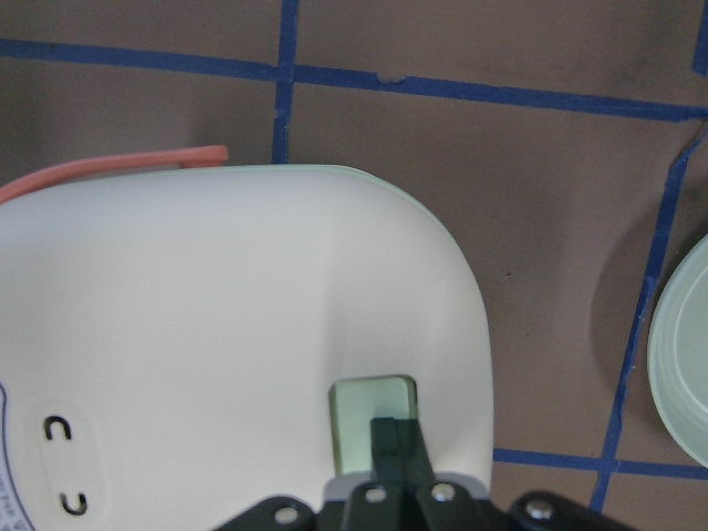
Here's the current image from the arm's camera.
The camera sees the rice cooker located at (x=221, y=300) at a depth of 14.5 cm.
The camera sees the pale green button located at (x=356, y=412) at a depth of 15.0 cm.
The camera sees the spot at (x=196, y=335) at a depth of 14.6 cm.
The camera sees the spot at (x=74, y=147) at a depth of 31.5 cm.
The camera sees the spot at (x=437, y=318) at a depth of 15.2 cm.
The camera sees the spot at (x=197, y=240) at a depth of 14.4 cm.
